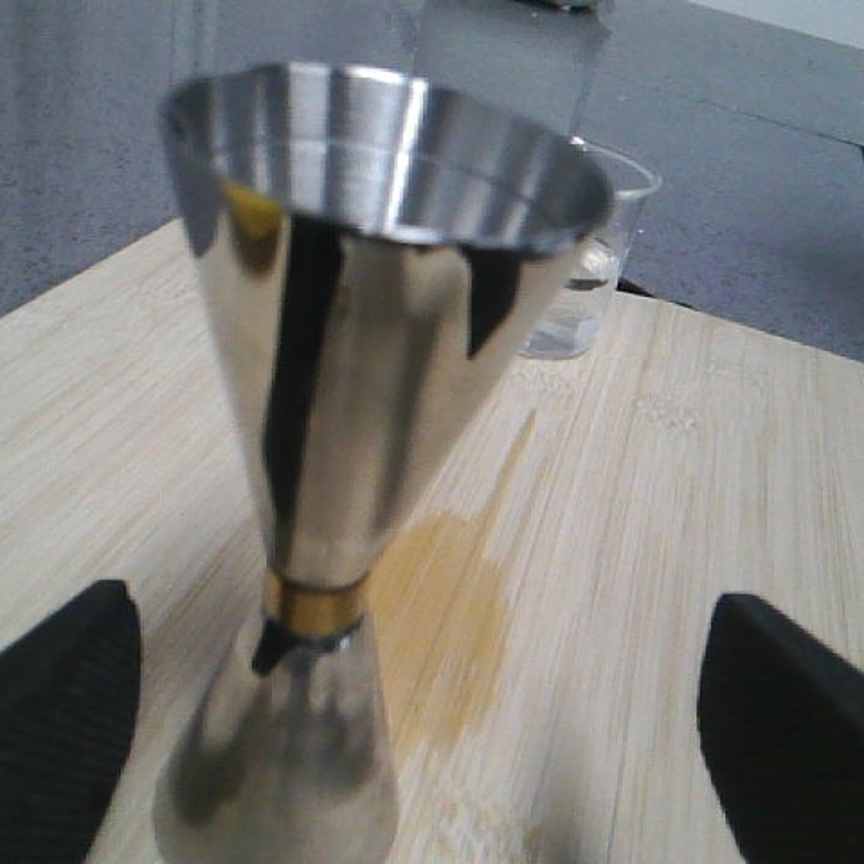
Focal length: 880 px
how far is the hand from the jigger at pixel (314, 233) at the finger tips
around 0.065 m

